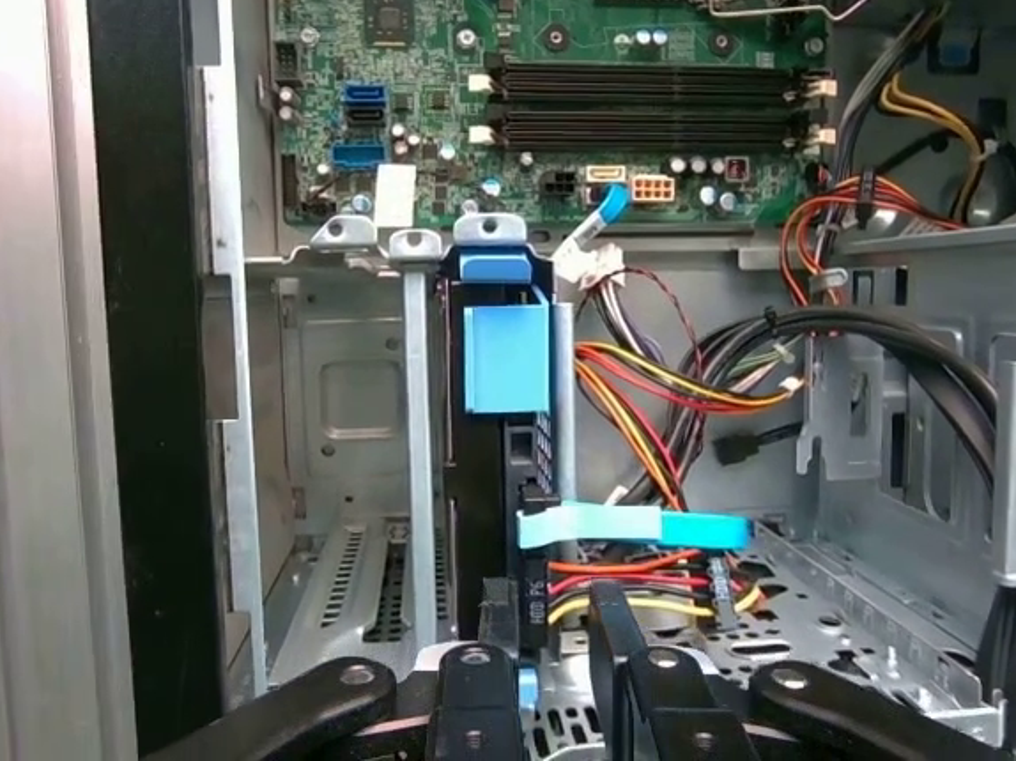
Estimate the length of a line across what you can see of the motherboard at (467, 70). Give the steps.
True span ≈ 23.4 cm
Opposite edges: (275, 70), (822, 70)
Apparent span = 822 - 275 = 547 px
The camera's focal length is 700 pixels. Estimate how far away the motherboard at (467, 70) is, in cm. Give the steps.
Distance from the camera = focal length × true span / apparent span = 700 × 23.4 / 547 = 29.9 cm
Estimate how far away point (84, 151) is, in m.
0.303
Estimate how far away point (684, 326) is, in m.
0.330
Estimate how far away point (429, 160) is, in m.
0.298
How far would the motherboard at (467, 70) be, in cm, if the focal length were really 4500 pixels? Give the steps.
Distance from the camera = focal length × true span / apparent span = 4500 × 23.4 / 547 = 192.5 cm
